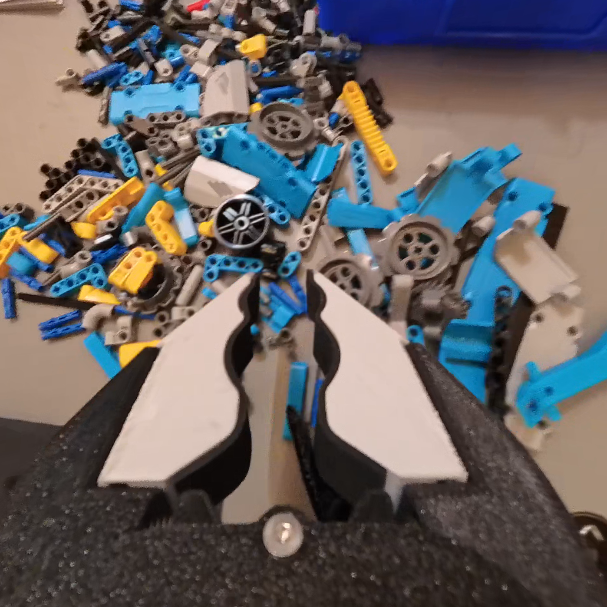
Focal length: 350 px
the spot at (543,233) z distance from camera: 18.8 cm
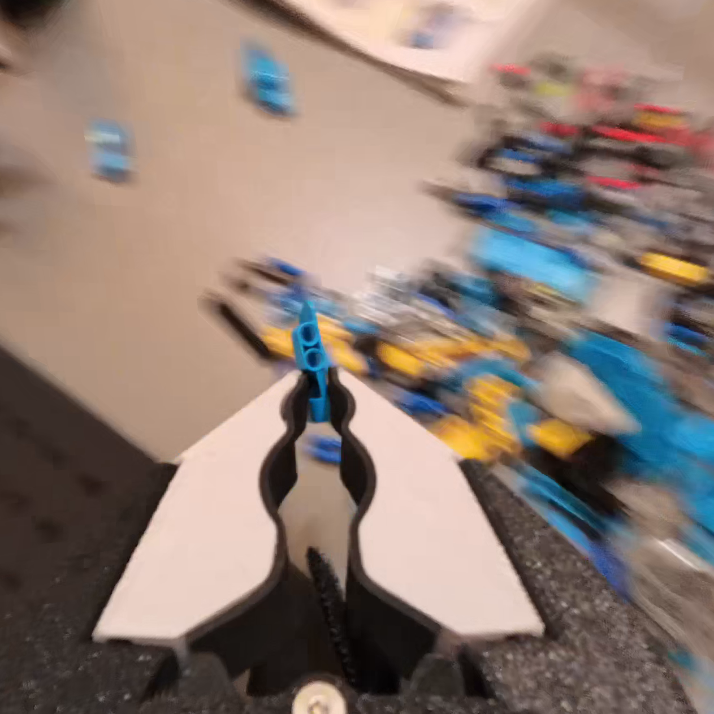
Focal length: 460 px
the spot at (340,120) z distance from camera: 29.4 cm
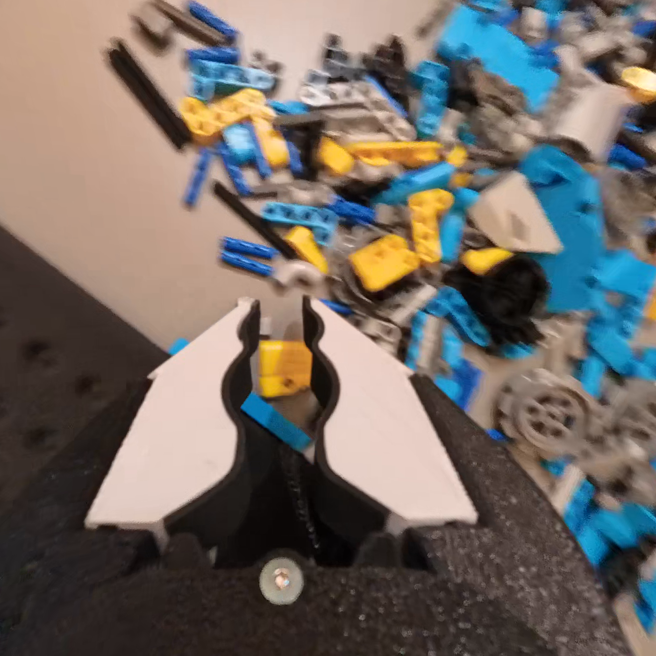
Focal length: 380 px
the spot at (14,585) z distance from camera: 4.8 cm
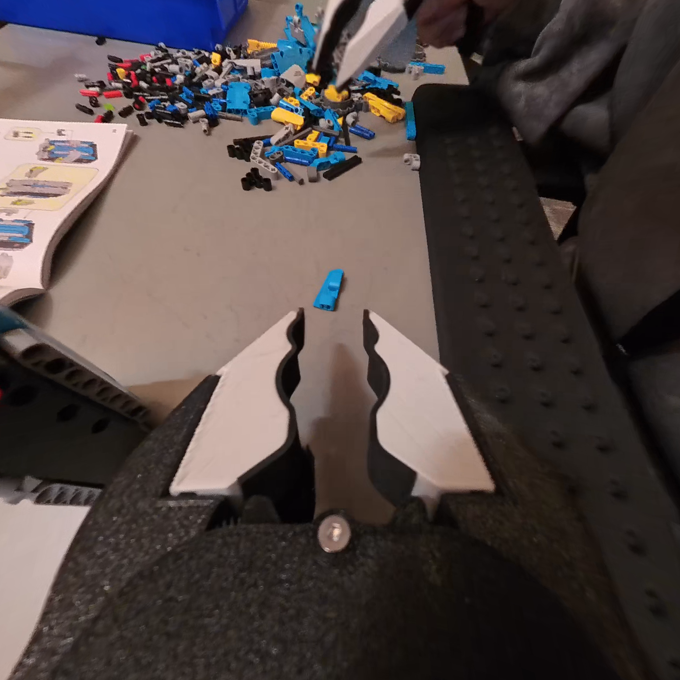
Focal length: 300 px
the spot at (664,663) z distance from camera: 11.5 cm
